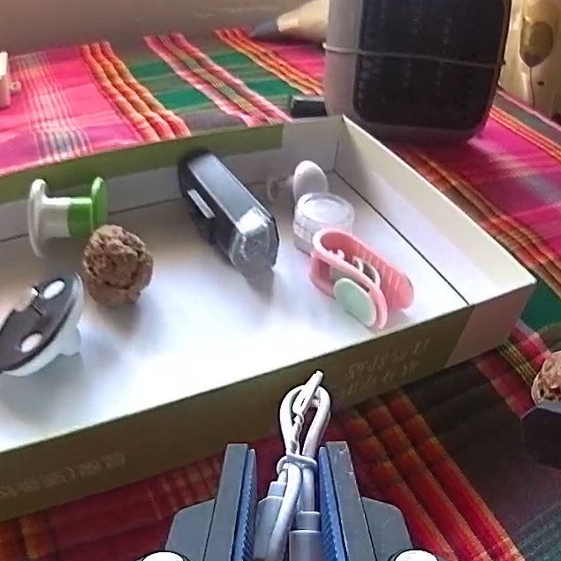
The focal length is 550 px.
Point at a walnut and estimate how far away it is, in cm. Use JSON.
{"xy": [118, 264], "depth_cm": 19.4}
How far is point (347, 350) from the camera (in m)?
0.16
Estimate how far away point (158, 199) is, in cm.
26.0
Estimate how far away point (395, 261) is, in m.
0.25
